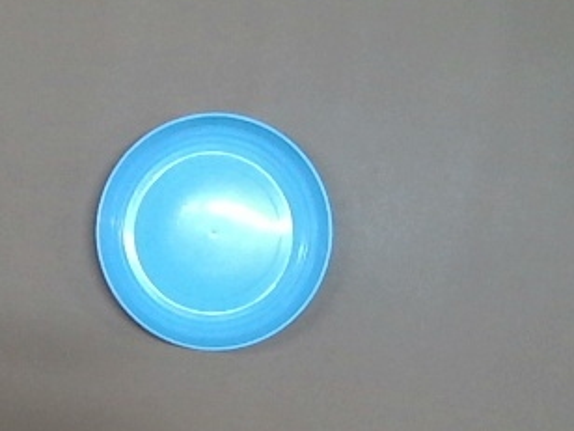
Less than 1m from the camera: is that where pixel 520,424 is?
yep
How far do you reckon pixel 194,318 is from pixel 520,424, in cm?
around 30.6cm
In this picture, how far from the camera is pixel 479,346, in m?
around 0.660m
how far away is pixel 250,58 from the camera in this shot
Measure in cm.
around 64.2cm
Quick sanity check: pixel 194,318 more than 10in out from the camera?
yep
